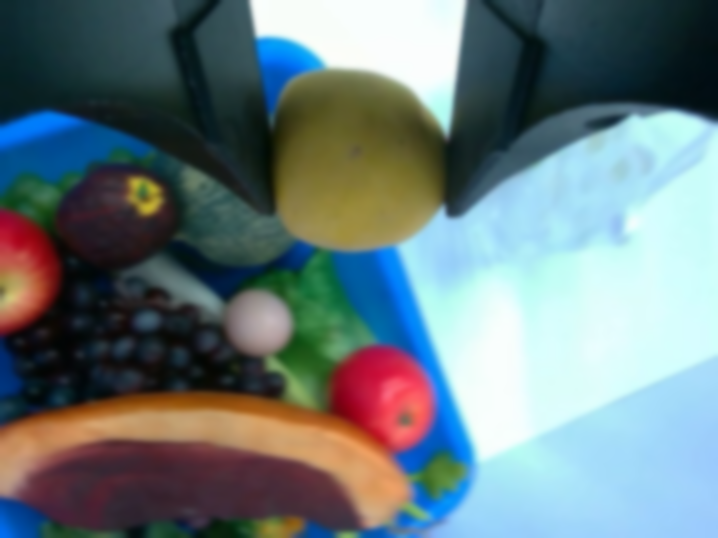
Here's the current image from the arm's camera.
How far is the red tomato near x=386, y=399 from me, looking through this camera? About 29.9 cm
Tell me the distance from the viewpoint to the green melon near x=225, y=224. About 28.7 cm
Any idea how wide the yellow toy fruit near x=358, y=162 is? About 3.7 cm
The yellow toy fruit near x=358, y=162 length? About 5.2 cm
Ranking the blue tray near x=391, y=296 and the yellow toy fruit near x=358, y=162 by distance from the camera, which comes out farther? The blue tray
